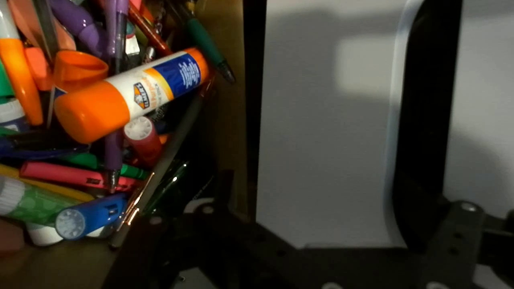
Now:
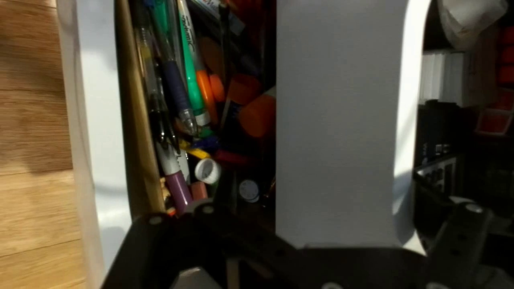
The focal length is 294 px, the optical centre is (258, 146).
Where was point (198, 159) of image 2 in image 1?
out of view
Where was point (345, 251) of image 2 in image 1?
on the gripper
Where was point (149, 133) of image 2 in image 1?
out of view
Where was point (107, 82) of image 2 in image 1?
out of view
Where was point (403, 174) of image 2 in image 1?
moved
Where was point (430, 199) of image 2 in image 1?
on the gripper
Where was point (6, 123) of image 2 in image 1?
out of view
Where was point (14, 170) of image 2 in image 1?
out of view
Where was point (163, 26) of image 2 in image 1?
out of view
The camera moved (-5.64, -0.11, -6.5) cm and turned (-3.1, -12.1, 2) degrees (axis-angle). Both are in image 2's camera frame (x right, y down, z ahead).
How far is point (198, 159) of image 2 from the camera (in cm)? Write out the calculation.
In image 1: out of view, so can't triangulate
Estimated depth ~ 24.5 cm
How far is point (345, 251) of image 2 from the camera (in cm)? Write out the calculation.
In image 1: it moves with the camera, so can't triangulate
Estimated depth ~ 9.4 cm
